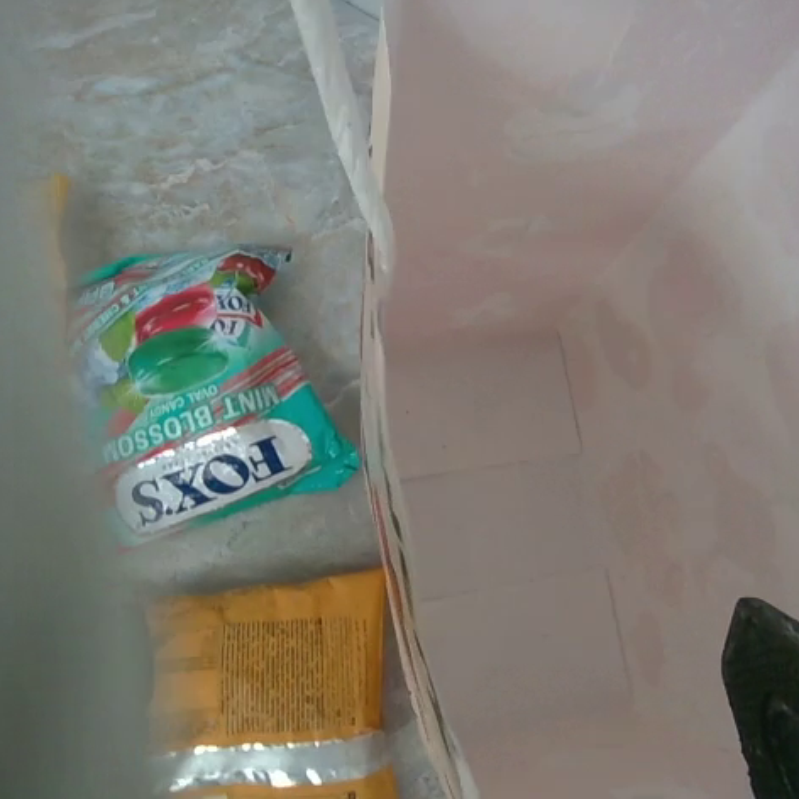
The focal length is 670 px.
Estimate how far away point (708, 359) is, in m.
0.250
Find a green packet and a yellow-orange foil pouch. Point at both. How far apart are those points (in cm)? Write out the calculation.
Green packet: pixel (210, 425), depth ≈ 30.7 cm
Yellow-orange foil pouch: pixel (268, 693), depth ≈ 28.9 cm
Offset in the image plane ≈ 12.0 cm
Depth offset = 30.7 - 28.9 = 1.8 cm
Total distance = √(offset in the image plane² + depth offset²) = √(12.0² + 1.8²) = 12.1 cm
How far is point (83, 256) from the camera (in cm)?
36.1
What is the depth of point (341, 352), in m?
0.368
